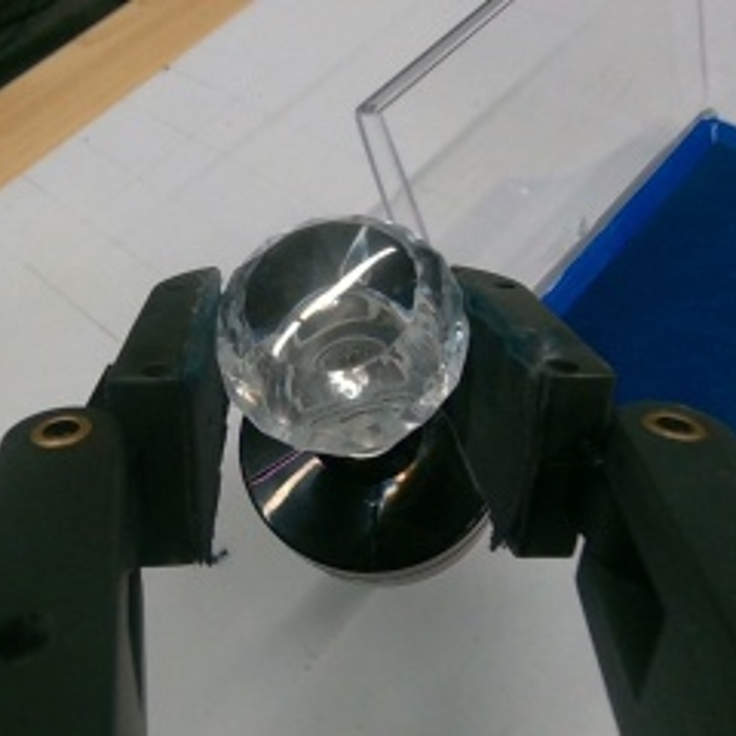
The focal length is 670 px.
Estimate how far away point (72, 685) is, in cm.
4.8
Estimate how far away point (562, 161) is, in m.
0.253
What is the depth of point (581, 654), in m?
0.165
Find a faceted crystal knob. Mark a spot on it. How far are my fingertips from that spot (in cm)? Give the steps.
Where the fingertips would meet: pixel (331, 340), depth: about 10.8 cm
Faceted crystal knob: pixel (341, 323), depth: about 9.5 cm
Forward = object depth - fingertip depth = 9.5 - 10.8 = -1.3 cm
Right of the fingertips: about 0.1 cm
Down from the fingertips: about -0.2 cm
Total distance = sqrt(forward^2 + right^2 + down^2) = sqrt((-1.3)^2 + 0.1^2 + (-0.2)^2) = 1.3 cm
